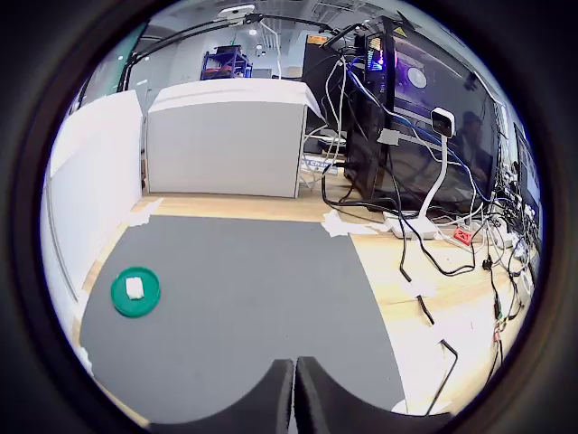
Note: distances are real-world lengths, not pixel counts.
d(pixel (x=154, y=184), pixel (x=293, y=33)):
5844 mm
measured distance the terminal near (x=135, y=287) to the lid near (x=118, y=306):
41 mm
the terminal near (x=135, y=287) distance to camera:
235 mm
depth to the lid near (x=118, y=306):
211 mm
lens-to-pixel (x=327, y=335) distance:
233 mm
